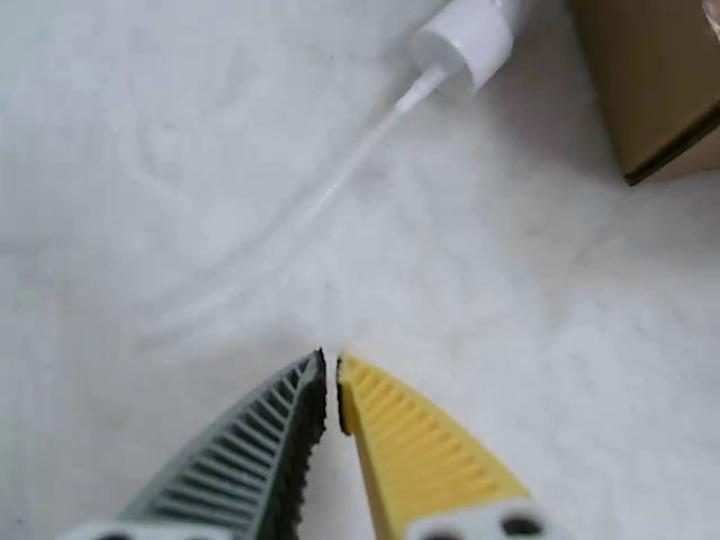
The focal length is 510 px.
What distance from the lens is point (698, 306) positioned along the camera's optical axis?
0.144 metres

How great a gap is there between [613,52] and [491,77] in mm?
35

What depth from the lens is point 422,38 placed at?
14.9 cm

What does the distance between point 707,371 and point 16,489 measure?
7.93 inches

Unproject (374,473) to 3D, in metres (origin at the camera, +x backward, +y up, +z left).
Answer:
(-0.092, -0.037, -0.002)

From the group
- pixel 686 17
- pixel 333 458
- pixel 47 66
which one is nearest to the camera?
pixel 686 17

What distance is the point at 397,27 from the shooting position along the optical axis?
0.166 m

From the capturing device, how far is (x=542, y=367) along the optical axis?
0.144 metres

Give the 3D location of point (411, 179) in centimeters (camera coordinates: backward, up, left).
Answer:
(-15.6, 2.8, -1.6)

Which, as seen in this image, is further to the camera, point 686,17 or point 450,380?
point 450,380

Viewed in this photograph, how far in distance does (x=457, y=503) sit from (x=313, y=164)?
0.359ft

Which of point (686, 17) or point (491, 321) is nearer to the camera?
point (686, 17)

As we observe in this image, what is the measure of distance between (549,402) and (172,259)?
4.70 inches

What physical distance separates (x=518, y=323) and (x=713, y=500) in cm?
6.9

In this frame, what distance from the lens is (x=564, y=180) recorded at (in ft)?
0.501

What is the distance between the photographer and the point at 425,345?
0.148m

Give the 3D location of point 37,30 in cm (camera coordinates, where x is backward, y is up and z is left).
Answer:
(-17.6, 8.3, 11.2)

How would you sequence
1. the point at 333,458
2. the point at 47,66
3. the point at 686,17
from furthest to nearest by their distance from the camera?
the point at 47,66 → the point at 333,458 → the point at 686,17

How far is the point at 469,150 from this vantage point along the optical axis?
0.513 ft

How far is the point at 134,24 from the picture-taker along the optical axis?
173 millimetres

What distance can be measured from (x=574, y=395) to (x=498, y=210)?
57 millimetres

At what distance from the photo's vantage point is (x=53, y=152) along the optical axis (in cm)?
16.8
